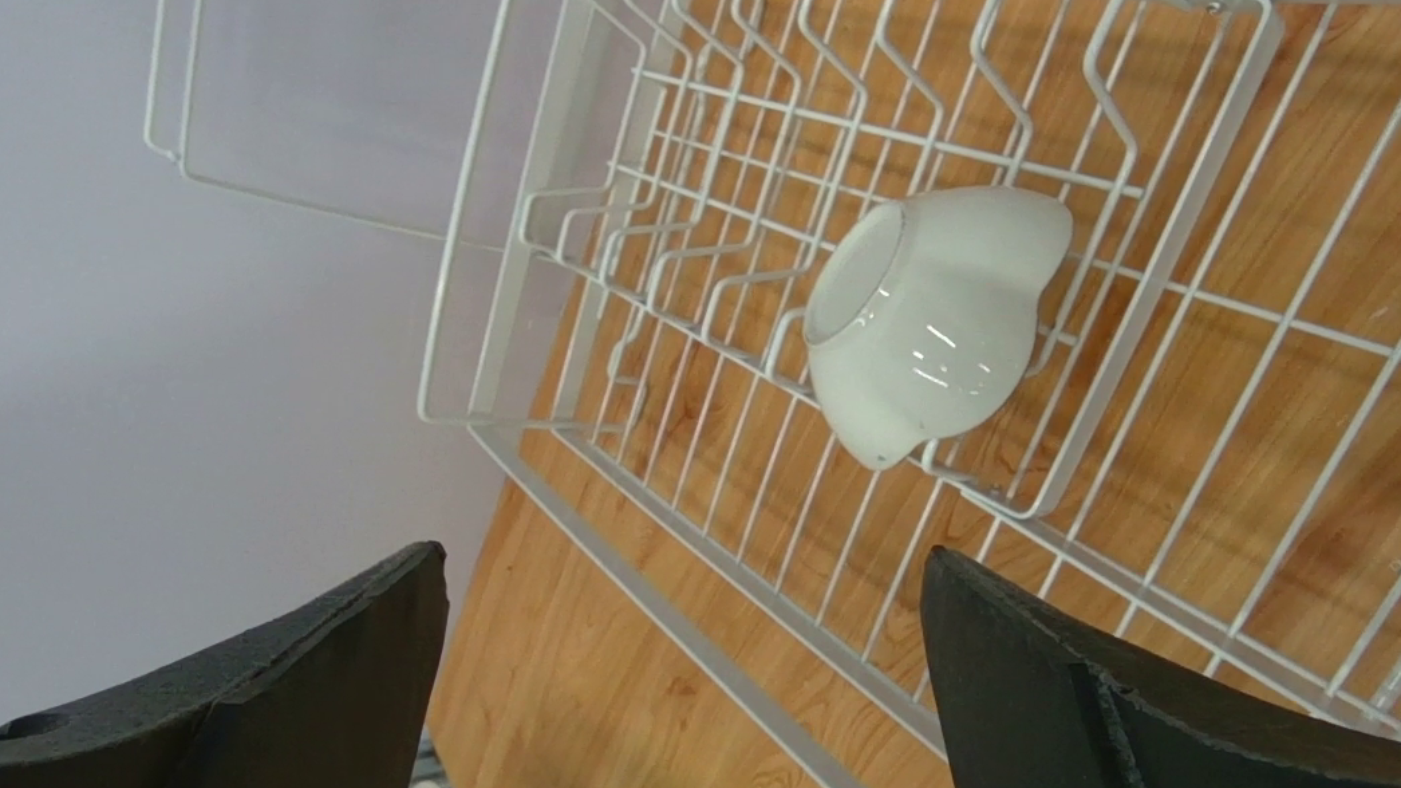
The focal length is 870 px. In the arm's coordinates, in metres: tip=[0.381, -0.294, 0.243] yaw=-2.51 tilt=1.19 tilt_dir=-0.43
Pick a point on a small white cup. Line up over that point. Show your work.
Small white cup: pixel (922, 308)
Going straight down, the gripper lands at: (1208, 552)
Gap right in the picture ≈ -0.032 m
Gap up in the picture ≈ 0.070 m
Picture right, in the arm's axes = (cos(yaw), sin(yaw)) = (cos(-2.51), sin(-2.51)) = (-0.807, -0.590)
Picture up, in the arm's axes = (-sin(yaw), cos(yaw)) = (0.590, -0.807)
Move = gap right × picture right + gap up × picture up = -0.032 × (-0.807, -0.590) + 0.070 × (0.590, -0.807) = (0.067, -0.038) m
New position = tip + move = (0.381, -0.294) + (0.067, -0.038) = (0.448, -0.332) m
Length of the move = √(0.067² + (-0.038)²) = 0.077 m
Lined up before the move (within 0.02 m)? 0.077 ≥ 0.02, so no
